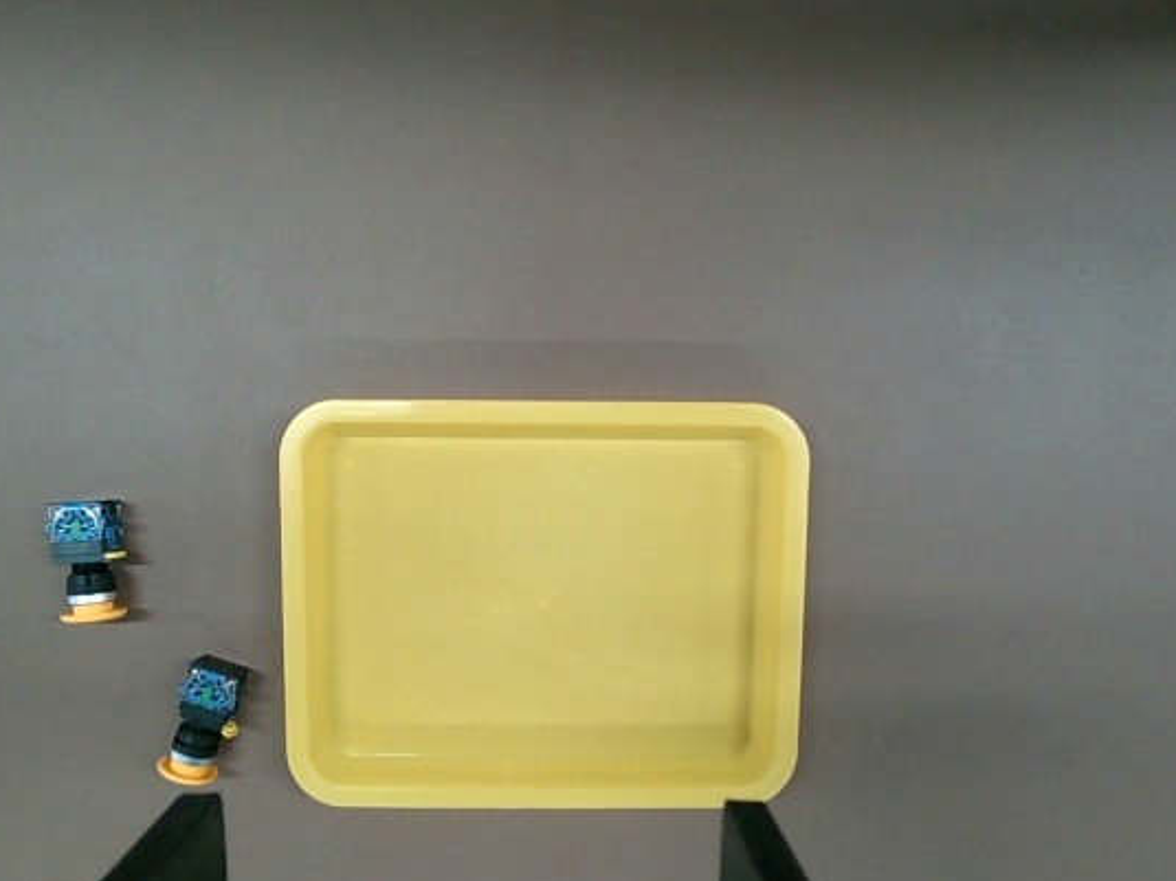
Any idea how wide the yellow tray @ column 546, row 416 is? (in centimeters) Leave out the unit.
33.6
How far away from the viewer does the yellow buttons @ column 86, row 561 sit? (in centimeters) Leave out the unit.
53.9
What depth does the camera see the yellow tray @ column 546, row 416 at? (in centimeters) Leave out the unit.
53.8
